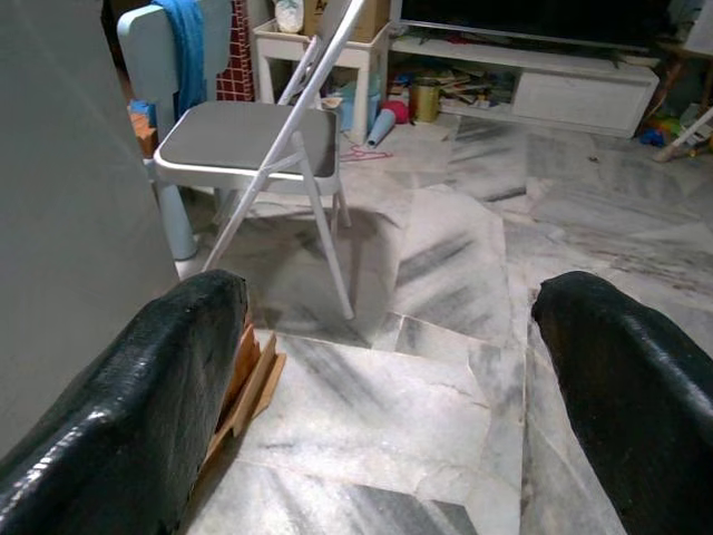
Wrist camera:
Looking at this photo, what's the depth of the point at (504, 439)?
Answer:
Maybe 0.916 m.
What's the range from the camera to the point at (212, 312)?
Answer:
That's 0.080 m.
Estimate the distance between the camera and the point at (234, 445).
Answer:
Somewhere near 0.866 m.
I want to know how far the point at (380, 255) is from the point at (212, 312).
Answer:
Best guess: 1.262 m.
